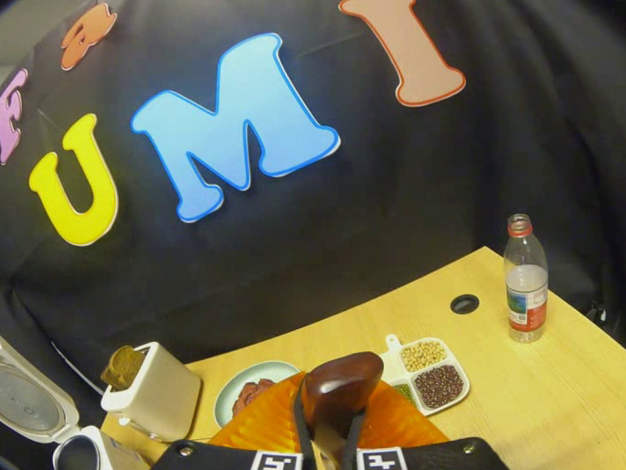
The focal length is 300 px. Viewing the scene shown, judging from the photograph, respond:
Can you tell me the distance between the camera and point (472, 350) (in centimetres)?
36.2

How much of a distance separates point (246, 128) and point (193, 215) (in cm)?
21.3

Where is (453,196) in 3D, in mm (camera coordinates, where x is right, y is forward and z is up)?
(264, 504, 86)

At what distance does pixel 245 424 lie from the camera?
8.4 centimetres

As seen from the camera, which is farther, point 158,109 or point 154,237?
point 154,237

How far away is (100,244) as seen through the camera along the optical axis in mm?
566

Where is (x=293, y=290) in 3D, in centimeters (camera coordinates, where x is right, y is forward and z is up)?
(-4.0, 58.7, -12.8)

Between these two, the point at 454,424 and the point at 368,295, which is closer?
the point at 454,424

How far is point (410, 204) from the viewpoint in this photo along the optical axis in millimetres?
514

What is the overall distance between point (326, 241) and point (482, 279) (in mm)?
310

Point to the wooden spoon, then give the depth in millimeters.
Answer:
[341,384], 89 millimeters

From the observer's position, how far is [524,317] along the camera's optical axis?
30.0 cm

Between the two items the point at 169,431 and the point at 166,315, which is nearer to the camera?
the point at 169,431

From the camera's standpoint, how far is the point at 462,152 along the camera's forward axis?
1.545ft

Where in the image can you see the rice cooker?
(90, 462)

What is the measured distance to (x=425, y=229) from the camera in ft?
1.745

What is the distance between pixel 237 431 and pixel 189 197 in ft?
1.699

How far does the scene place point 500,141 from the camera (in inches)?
17.89

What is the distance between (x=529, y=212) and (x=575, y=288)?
0.270 meters
